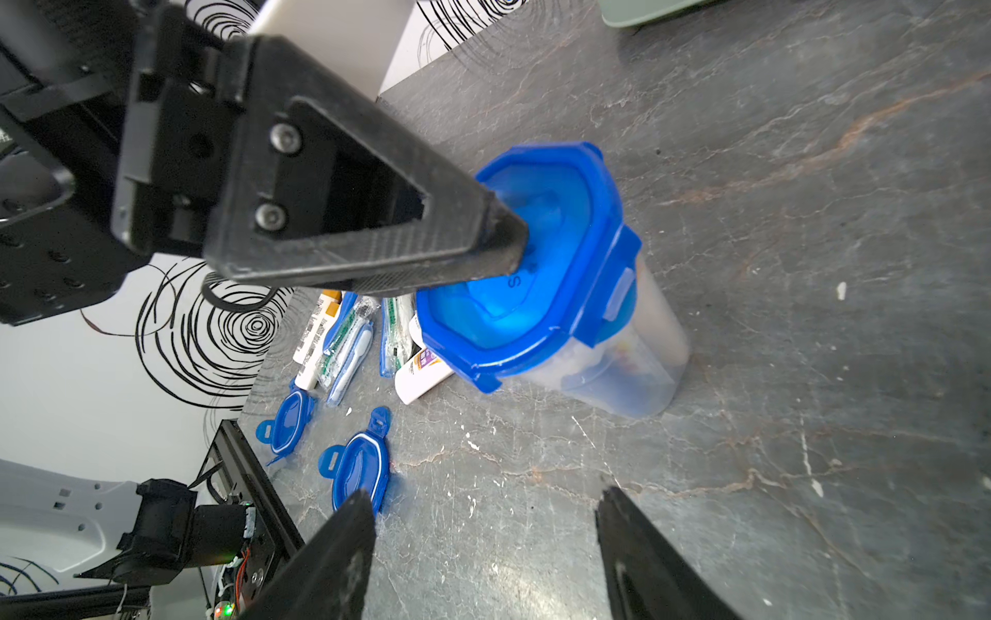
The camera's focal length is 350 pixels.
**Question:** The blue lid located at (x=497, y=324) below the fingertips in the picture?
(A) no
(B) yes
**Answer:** A

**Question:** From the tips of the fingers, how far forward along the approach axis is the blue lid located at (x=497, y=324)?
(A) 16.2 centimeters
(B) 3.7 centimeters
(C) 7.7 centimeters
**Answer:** B

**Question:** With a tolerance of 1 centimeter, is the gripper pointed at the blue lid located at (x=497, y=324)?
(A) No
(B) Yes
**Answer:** A

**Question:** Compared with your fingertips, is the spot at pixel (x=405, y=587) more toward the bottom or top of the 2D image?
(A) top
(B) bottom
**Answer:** B

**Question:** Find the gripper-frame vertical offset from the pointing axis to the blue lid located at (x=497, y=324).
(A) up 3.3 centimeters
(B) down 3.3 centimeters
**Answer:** A

